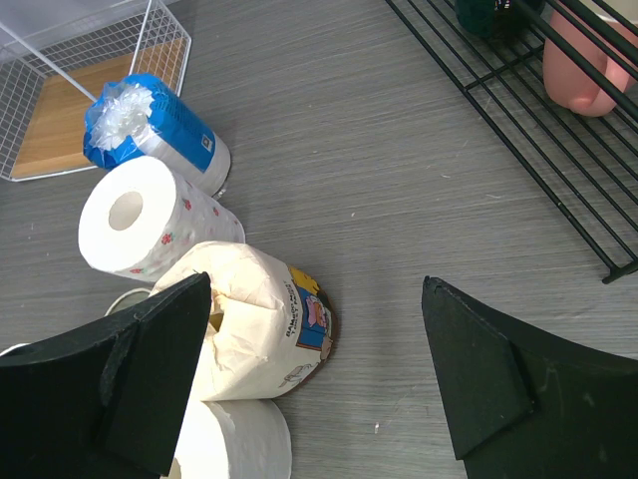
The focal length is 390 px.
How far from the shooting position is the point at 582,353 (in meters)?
0.08

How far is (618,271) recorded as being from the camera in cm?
29.0

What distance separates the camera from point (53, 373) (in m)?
0.06

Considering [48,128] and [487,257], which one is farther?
[48,128]

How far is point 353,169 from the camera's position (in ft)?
1.34

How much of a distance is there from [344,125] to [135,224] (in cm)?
23.7

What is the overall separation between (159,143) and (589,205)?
385 mm

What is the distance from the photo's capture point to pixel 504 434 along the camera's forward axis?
83 mm

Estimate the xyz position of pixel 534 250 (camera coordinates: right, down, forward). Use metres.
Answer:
(0.178, 0.010, 0.322)

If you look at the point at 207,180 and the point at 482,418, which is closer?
the point at 482,418

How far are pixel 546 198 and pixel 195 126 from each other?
13.54 inches

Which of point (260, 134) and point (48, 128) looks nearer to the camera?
point (260, 134)

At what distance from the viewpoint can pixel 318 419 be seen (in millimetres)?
338

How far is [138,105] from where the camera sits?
14.89 inches

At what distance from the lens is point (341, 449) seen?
1.062 ft

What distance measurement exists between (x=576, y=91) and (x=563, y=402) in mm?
331

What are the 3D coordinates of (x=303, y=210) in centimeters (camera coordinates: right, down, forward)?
(-1.8, -3.0, 41.2)

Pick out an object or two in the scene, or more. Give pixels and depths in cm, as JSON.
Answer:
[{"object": "cream ragged roll", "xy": [264, 334], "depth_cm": 25.7}]
